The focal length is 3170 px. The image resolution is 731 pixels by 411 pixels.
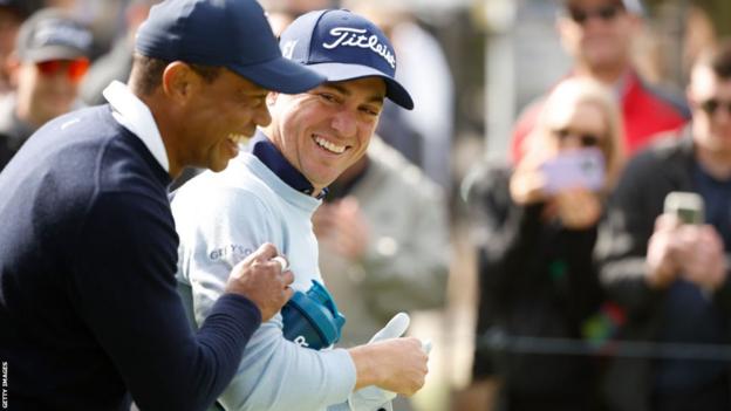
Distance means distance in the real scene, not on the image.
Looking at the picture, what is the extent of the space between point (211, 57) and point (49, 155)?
16.2 inches

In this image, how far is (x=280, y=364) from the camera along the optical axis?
7090mm

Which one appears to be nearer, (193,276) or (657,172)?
(193,276)

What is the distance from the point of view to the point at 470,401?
1439cm

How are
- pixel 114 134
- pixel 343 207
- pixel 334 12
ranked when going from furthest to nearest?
1. pixel 343 207
2. pixel 334 12
3. pixel 114 134

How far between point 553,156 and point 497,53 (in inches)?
391

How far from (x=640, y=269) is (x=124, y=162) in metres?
7.20

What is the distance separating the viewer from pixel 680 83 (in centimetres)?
2130

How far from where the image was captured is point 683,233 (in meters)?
13.4

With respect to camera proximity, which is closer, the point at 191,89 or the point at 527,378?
the point at 191,89

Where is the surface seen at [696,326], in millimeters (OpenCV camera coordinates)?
(1446, 527, 13836)

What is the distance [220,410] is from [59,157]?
1.00 meters

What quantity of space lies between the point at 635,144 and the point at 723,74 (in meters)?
1.55

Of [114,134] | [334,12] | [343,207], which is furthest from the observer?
[343,207]

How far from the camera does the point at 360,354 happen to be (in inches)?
293

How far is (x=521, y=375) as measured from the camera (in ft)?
45.7

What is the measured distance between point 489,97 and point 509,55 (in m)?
1.36

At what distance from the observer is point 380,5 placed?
754 inches

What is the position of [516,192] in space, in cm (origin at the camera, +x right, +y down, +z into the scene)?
(66, -6, 1381)

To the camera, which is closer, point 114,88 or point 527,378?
point 114,88

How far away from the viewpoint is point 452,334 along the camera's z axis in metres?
14.7

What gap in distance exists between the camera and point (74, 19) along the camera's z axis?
630 inches

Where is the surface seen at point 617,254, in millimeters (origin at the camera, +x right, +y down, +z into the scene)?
(1102, 215, 13820)
